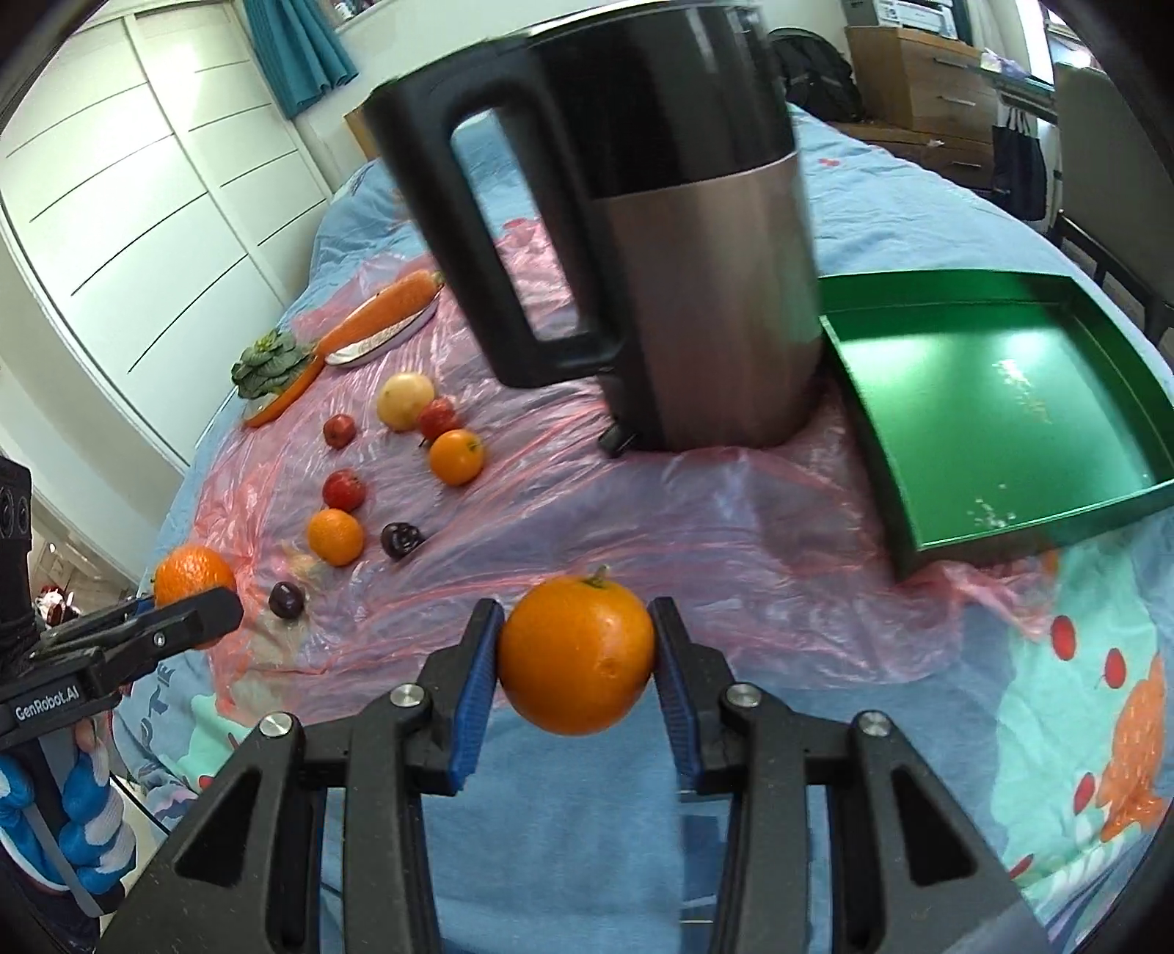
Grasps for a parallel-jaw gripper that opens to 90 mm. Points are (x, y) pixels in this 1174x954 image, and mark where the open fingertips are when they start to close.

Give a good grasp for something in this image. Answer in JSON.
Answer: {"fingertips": [[368, 555], [439, 529]]}

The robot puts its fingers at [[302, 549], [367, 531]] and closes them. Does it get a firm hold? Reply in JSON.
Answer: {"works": true}

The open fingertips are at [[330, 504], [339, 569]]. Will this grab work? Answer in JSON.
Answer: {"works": false, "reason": "slips"}

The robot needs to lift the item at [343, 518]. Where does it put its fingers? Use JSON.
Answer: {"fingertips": [[317, 572], [349, 503]]}

